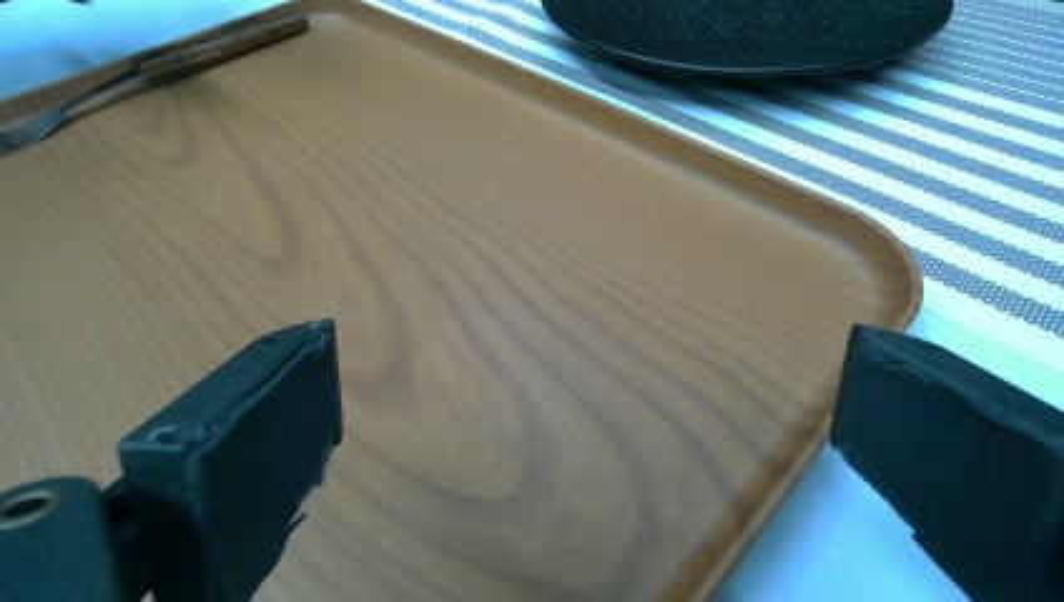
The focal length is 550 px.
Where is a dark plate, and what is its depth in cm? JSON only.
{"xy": [749, 38], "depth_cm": 28.4}
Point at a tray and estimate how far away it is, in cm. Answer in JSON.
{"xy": [595, 294], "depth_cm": 17.8}
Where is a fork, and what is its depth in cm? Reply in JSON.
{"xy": [164, 66], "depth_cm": 30.0}
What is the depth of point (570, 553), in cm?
12.6
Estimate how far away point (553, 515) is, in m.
0.132
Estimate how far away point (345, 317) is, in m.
0.179
